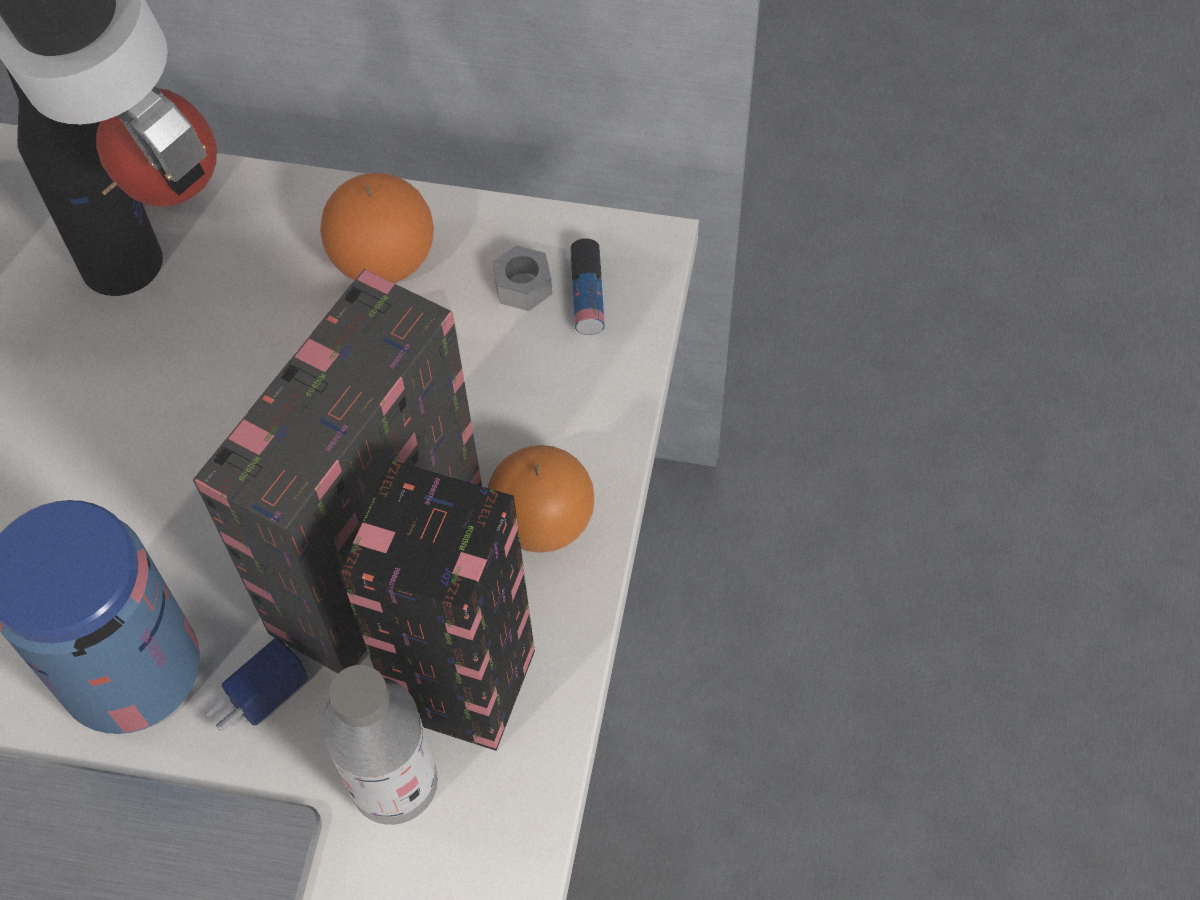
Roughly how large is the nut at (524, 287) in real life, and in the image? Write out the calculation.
Real span ~ 4.9 cm
Edge pixels: (516, 245), (529, 310)
Span in pixels = sqrt((529 - 516)**2 + (310 - 245)**2) = 66 px
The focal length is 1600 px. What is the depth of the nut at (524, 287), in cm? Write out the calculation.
Depth = focal length * real span / span in pixels = 1600 * 4.9 / 66 = 118.8 cm
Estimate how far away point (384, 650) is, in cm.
88.5
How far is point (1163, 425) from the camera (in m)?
2.023
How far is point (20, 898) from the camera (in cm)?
92.1
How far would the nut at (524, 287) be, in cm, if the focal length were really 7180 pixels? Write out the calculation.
Depth = focal length * real span / span in pixels = 7180 * 4.9 / 66 = 533.1 cm
